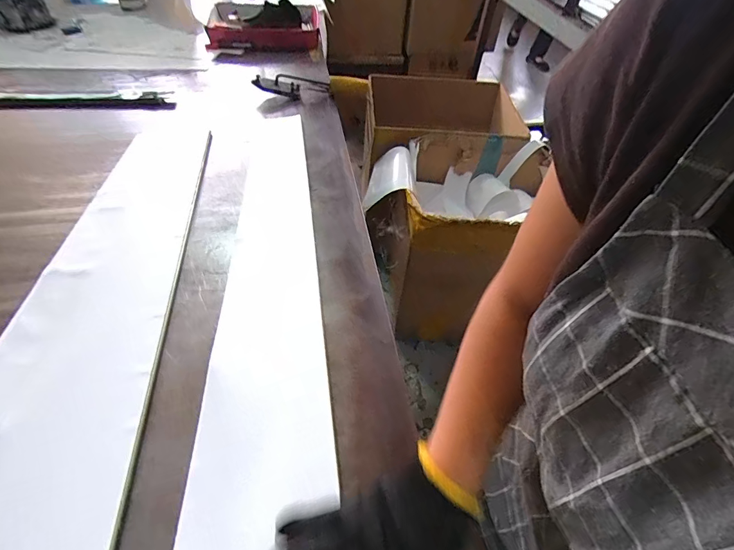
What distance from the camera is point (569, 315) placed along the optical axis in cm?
23.0

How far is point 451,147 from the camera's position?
1.27m

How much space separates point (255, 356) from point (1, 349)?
0.29 metres

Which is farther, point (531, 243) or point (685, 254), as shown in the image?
point (531, 243)

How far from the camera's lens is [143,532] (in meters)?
0.35

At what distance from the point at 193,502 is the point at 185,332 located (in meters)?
0.19

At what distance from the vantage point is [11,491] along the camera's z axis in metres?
0.36

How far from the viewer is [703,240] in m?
0.17

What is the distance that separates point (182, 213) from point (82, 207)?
0.568 feet

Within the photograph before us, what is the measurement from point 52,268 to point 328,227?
0.39 meters

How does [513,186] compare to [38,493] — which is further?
[513,186]

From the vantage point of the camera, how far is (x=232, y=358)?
0.48 metres

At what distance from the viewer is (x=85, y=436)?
1.306 ft

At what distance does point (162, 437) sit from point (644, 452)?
417 mm

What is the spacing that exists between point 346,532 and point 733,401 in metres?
0.30

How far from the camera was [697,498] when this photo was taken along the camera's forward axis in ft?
0.55

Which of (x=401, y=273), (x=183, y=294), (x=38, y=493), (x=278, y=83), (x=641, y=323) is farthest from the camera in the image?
(x=401, y=273)

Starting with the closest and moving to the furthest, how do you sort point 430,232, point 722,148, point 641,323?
point 722,148, point 641,323, point 430,232

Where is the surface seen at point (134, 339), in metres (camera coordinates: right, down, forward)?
(-0.278, 0.077, 0.470)

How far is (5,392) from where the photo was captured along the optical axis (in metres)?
0.42

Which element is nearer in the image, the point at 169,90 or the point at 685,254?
the point at 685,254

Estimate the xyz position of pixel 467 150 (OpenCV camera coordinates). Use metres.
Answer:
(0.329, -0.407, 1.288)

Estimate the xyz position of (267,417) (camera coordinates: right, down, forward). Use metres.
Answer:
(-0.112, 0.159, 0.439)
